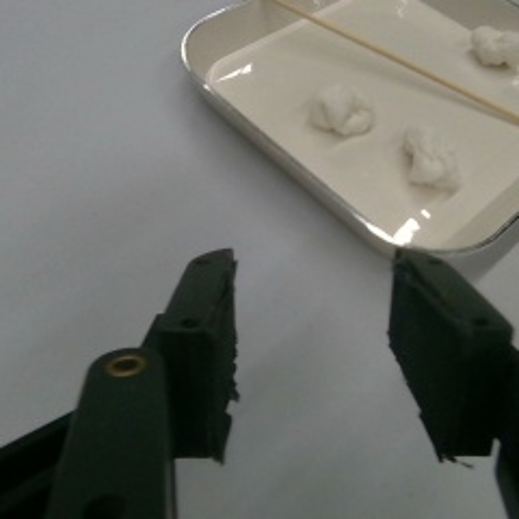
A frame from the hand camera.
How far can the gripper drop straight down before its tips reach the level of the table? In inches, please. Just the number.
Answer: 1.6
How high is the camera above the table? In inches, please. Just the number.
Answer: 5.5
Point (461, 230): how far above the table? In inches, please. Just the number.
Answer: 0.0
